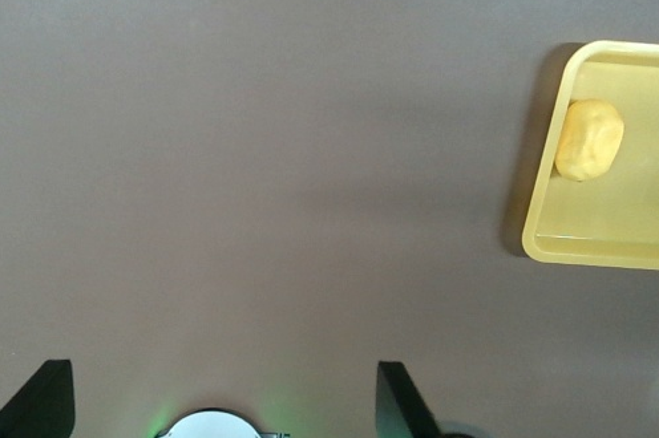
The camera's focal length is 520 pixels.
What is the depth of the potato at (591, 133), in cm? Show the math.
Real span ≈ 9.0 cm
Edge pixels: (579, 180), (601, 100)
Apparent span = √((601 - 579)² + (180 - 100)²) = 83 px
Depth = focal length × real span / apparent span = 520 × 9.0 / 83 = 56.4 cm
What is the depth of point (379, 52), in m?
0.571
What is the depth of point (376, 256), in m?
0.644
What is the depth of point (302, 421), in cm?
72.1
